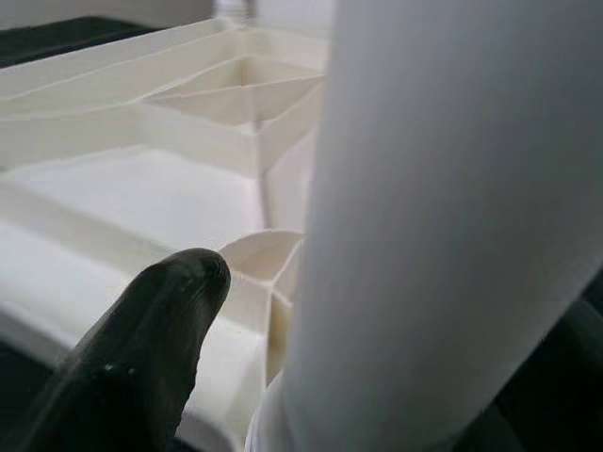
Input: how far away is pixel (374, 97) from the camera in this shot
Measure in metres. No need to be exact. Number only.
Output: 0.04
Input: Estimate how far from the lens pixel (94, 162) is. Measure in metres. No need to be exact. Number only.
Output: 0.27
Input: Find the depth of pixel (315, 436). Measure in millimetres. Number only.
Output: 65
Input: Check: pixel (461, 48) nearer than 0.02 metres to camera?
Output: No.
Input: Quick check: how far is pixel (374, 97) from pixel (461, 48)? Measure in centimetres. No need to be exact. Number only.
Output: 1
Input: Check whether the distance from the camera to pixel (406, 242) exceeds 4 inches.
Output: No.
